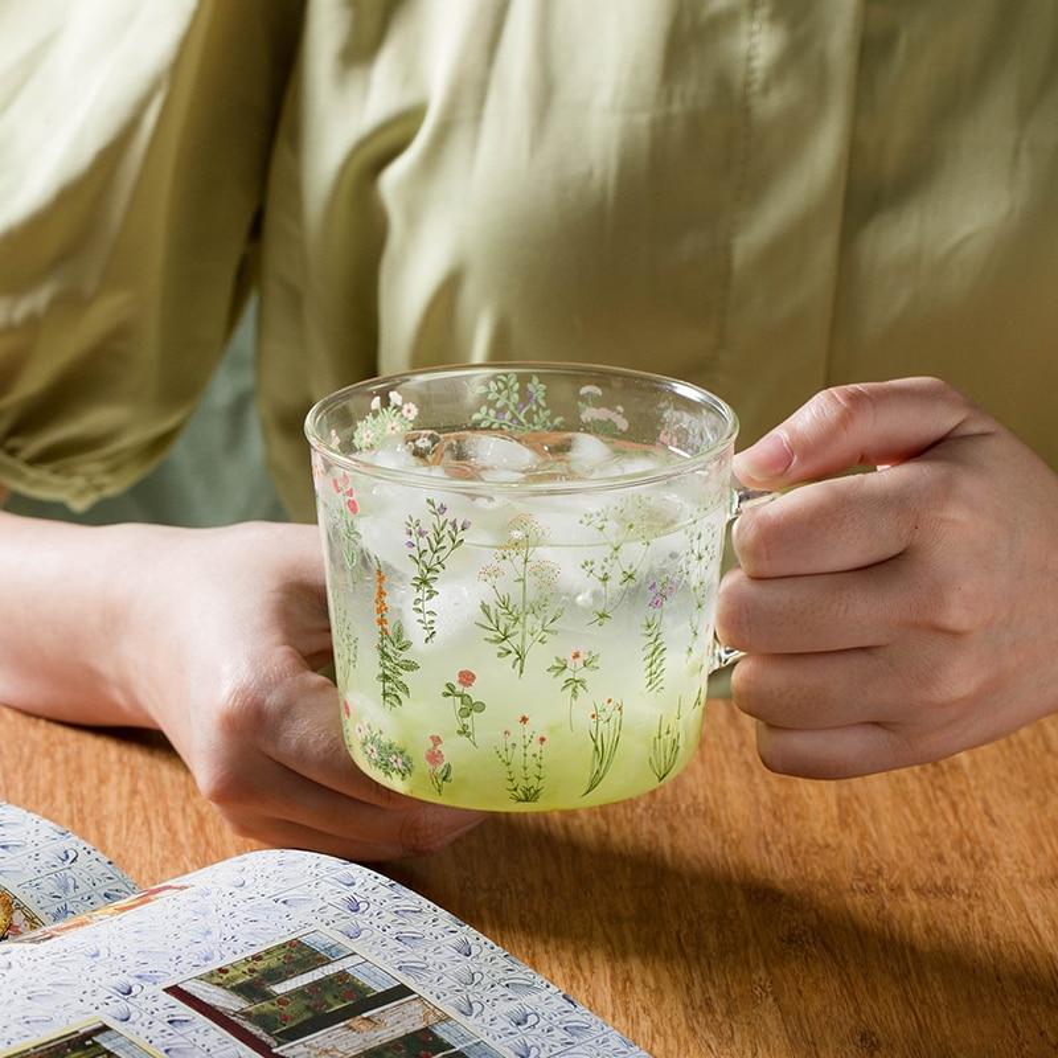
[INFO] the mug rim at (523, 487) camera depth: 483 millimetres.
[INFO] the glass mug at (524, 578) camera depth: 492 millimetres.
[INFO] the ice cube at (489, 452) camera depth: 551 millimetres.
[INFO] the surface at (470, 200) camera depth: 772 millimetres.
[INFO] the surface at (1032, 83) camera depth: 734 millimetres.
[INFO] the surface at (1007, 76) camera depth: 733 millimetres.
